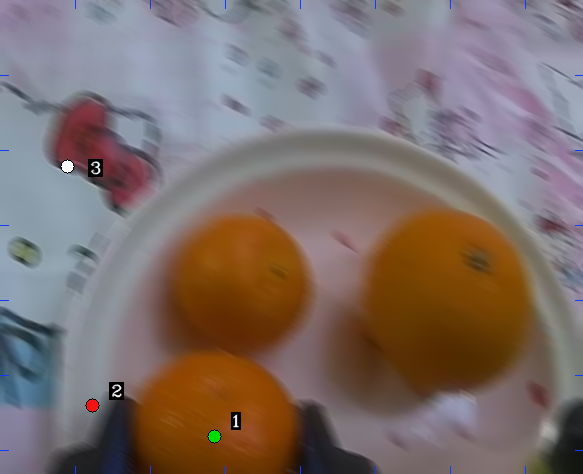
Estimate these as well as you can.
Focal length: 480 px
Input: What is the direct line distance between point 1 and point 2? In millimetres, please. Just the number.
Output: 49
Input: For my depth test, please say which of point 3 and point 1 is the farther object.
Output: point 3
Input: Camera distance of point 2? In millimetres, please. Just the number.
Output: 121
